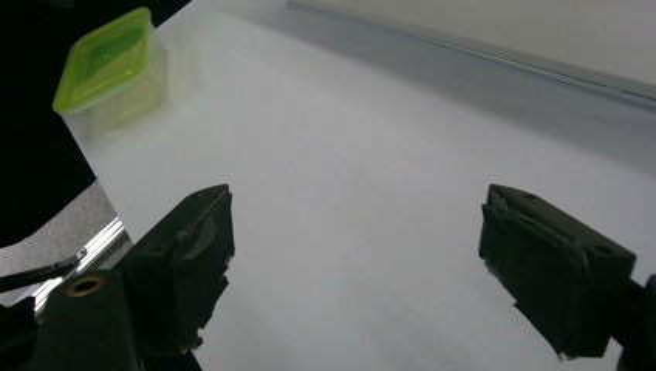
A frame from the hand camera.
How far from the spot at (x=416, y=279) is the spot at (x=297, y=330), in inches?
3.0

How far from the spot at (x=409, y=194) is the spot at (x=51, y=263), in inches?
61.8

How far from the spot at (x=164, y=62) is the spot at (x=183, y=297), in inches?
16.8

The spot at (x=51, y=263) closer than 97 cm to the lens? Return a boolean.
false

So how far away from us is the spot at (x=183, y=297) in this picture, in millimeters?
64

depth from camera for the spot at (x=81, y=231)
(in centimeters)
132.1

